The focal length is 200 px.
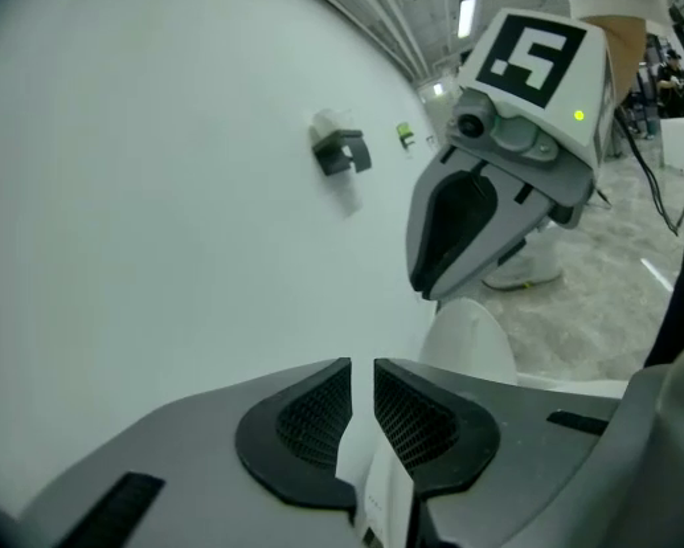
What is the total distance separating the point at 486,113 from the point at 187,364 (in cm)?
43.9

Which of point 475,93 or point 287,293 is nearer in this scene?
point 475,93

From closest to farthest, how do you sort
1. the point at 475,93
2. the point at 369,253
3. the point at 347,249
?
the point at 475,93, the point at 347,249, the point at 369,253

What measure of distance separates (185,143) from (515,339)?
1381 millimetres

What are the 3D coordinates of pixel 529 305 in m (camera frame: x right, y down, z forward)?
(1.047, 0.192, 0.852)

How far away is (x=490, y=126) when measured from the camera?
8.3 centimetres

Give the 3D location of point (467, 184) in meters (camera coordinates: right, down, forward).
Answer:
(0.092, -0.065, 0.122)

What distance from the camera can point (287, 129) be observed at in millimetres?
485

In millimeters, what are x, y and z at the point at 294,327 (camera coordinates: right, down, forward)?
(-104, 116, 426)

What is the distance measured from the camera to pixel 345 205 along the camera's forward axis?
2.111 ft

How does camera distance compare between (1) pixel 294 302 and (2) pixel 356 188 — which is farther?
(2) pixel 356 188

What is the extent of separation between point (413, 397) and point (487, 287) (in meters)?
1.428

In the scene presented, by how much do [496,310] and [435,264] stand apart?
3.938 ft

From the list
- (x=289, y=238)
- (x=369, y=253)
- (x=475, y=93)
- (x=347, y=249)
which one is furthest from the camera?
(x=369, y=253)

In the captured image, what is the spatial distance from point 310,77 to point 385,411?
39.20 inches

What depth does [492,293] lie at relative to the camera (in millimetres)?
1088

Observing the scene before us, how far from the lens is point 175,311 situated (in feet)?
0.860

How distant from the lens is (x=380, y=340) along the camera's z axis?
66.4 centimetres

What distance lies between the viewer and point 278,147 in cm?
45.4

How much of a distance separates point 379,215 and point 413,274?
0.725 m

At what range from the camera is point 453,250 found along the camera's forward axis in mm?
119

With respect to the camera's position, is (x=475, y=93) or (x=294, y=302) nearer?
(x=475, y=93)

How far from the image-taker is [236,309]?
0.340 metres
